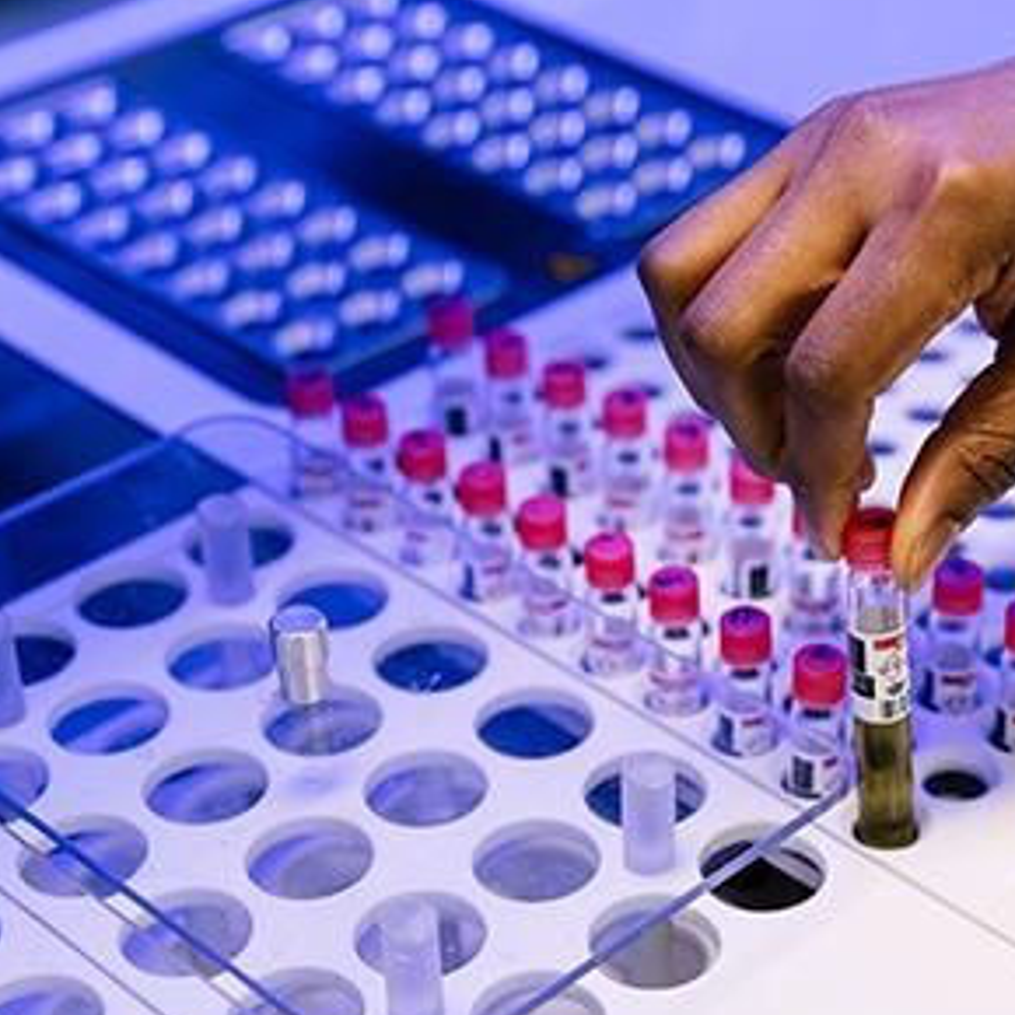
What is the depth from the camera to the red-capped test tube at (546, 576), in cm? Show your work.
Edge pixels: (539, 493), (547, 642)
Actual size across the line of sight: about 4.9 cm
Size in pixels = sqrt((547 - 539)^2 + (642 - 493)^2) = 149 px
Focal length: about 2490 px
Distance = focal length * actual size / size in pixels = 2490 * 4.9 / 149 = 81.9 cm
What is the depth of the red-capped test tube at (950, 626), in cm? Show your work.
Edge pixels: (958, 557), (950, 714)
Actual size across the line of sight: about 5.1 cm
Size in pixels = sqrt((958 - 950)^2 + (714 - 557)^2) = 157 px
Distance = focal length * actual size / size in pixels = 2490 * 5.1 / 157 = 80.9 cm
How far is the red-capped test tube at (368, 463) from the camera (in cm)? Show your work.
Edge pixels: (366, 393), (365, 533)
Actual size across the line of sight: about 4.9 cm
Size in pixels = sqrt((366 - 365)^2 + (533 - 393)^2) = 140 px
Distance = focal length * actual size / size in pixels = 2490 * 4.9 / 140 = 87.2 cm
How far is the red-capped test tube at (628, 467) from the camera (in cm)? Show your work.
Edge pixels: (627, 386), (626, 531)
Actual size across the line of sight: about 5.1 cm
Size in pixels = sqrt((627 - 626)^2 + (531 - 386)^2) = 145 px
Distance = focal length * actual size / size in pixels = 2490 * 5.1 / 145 = 87.6 cm
